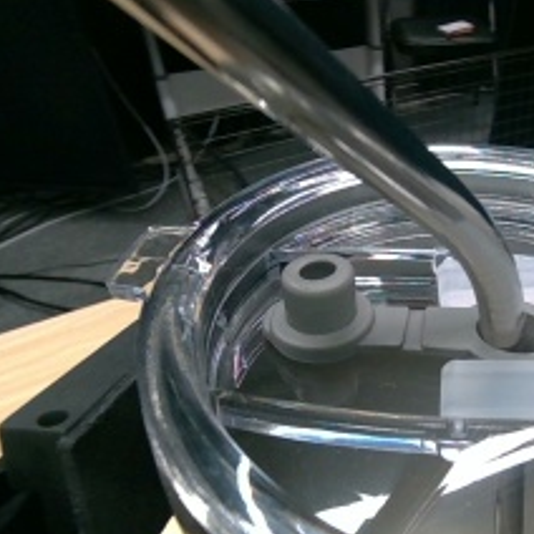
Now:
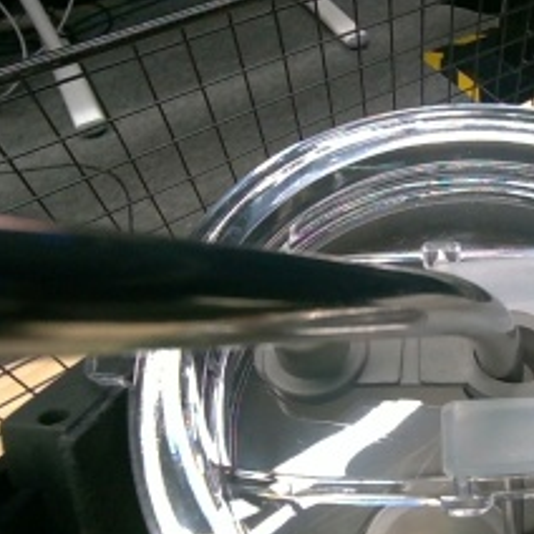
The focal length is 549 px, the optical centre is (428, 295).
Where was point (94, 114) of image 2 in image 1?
hidden
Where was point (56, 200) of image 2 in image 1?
hidden
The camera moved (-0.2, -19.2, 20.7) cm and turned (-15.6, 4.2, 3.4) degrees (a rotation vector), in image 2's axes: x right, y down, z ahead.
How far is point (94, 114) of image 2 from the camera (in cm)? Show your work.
Match in image 1: hidden, so can't triangulate
Depth ≈ 139.9 cm
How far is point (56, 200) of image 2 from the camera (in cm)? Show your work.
Match in image 1: hidden, so can't triangulate
Depth ≈ 130.3 cm
